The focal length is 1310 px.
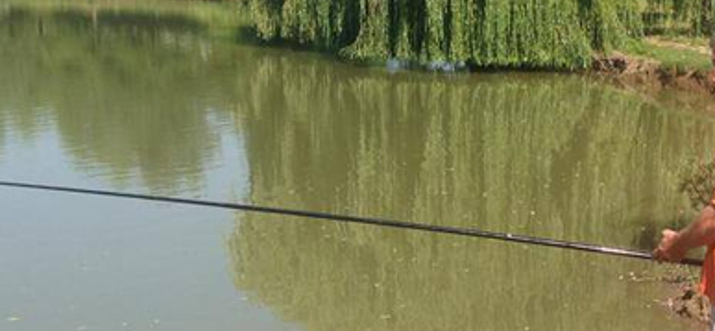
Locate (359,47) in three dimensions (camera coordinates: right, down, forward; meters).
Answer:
(0.04, -2.08, 23.29)

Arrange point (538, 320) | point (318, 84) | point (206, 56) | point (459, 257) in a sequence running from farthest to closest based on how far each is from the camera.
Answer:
point (206, 56) > point (318, 84) > point (459, 257) > point (538, 320)

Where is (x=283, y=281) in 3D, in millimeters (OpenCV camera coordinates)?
(-538, 852, 9631)

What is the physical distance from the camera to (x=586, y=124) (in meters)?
17.4

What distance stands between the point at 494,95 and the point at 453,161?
5.77 m

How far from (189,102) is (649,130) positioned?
681cm

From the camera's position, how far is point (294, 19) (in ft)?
83.1

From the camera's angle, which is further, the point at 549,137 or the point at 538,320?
the point at 549,137

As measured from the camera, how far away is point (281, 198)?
1259 centimetres

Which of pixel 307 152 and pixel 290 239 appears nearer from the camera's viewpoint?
pixel 290 239

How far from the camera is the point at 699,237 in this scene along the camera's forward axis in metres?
4.08

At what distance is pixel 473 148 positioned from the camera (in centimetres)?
1547

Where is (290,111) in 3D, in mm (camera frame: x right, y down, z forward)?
(-922, -746, 18577)

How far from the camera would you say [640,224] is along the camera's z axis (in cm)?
1131

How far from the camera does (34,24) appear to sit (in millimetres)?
36112

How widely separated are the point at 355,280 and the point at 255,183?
3949mm

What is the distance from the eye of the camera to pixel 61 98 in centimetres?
2013

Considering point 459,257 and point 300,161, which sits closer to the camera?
point 459,257

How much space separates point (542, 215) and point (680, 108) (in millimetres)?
8069

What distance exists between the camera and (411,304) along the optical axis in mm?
9045

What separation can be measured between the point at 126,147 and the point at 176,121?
7.23 feet

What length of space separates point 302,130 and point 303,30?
8707 mm

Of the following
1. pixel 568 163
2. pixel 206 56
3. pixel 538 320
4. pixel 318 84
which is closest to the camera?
pixel 538 320
